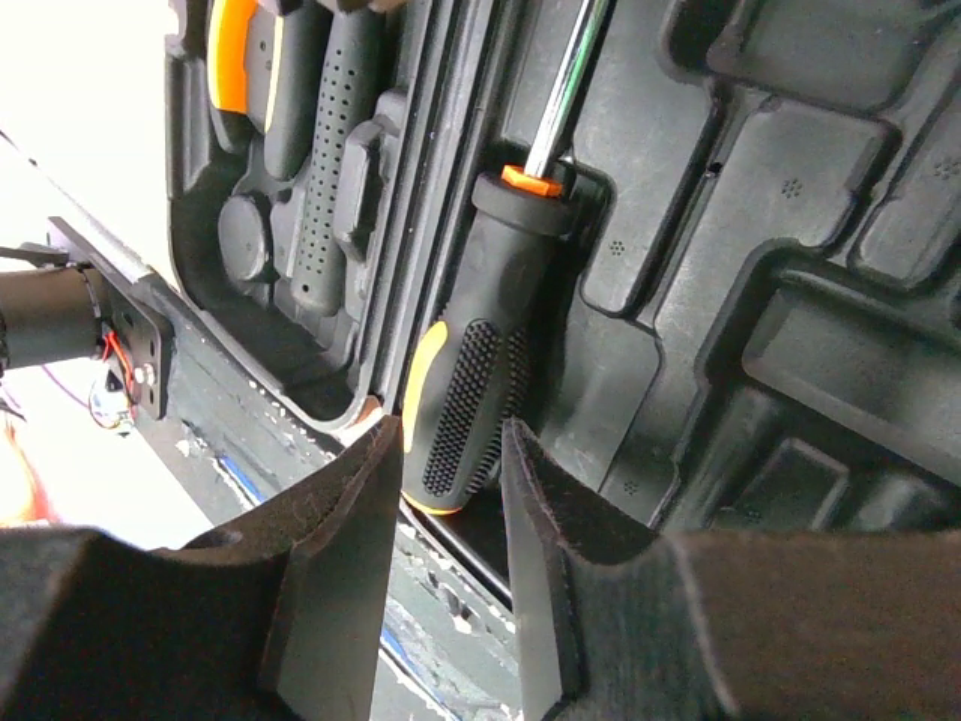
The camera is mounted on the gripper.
I want a half-size crop that excludes the part of the tool case at (745, 329). Which half do I discard, right or left? Answer in JSON.
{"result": "right"}
Say someone nudges the tool case at (745, 329) straight away from the middle of the picture. Would it slide left or right? Answer in JSON.
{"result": "right"}
